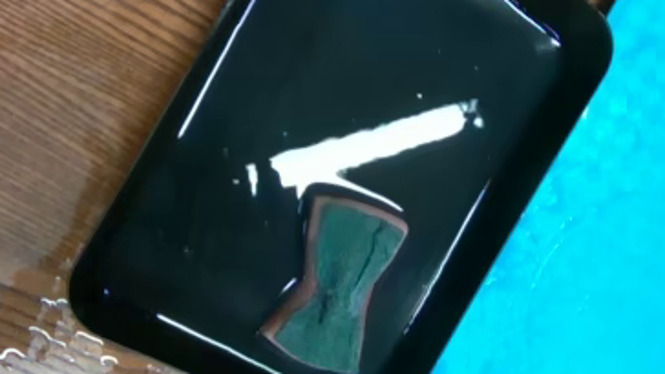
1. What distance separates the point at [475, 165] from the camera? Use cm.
34.5 cm.
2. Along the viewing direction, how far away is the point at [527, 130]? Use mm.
346 mm.
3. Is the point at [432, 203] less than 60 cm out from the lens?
Yes.
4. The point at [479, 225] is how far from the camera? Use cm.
34.4 cm.
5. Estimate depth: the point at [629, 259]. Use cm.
37.5 cm.
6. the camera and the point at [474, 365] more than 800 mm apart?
No.
